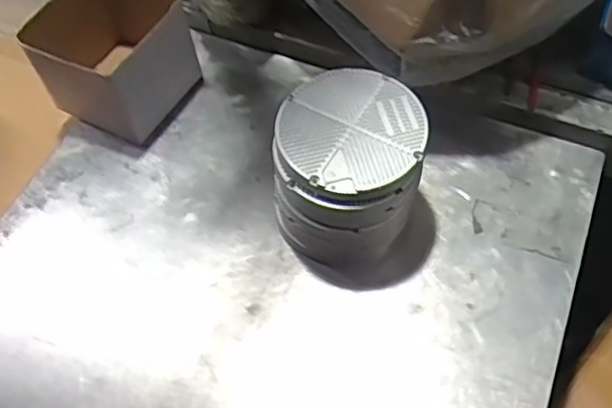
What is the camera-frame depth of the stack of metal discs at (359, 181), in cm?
67.1
